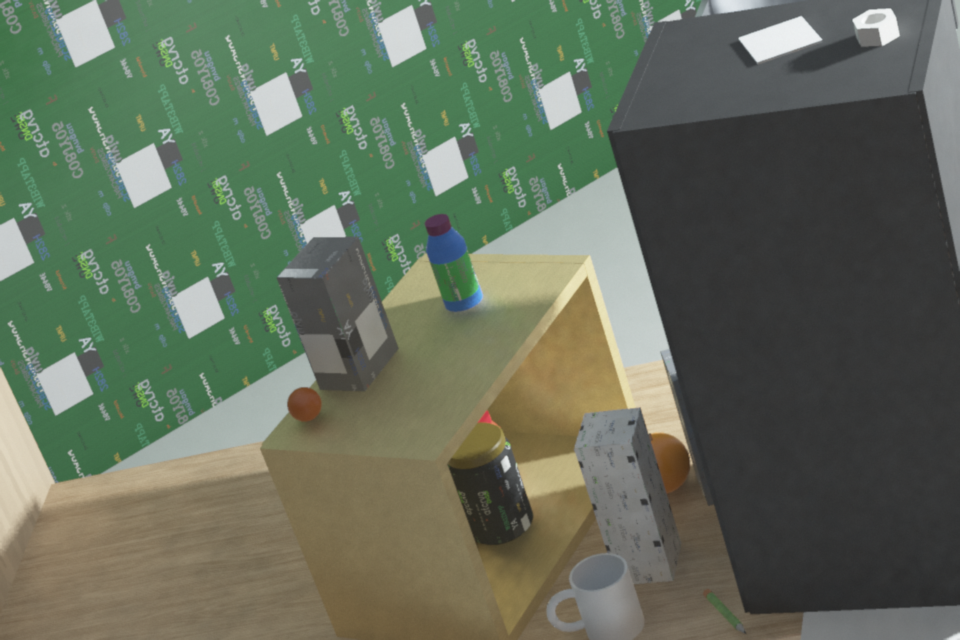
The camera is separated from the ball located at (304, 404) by 2.51 m.
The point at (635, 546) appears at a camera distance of 2.54 m.
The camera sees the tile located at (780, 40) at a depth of 2.22 m.
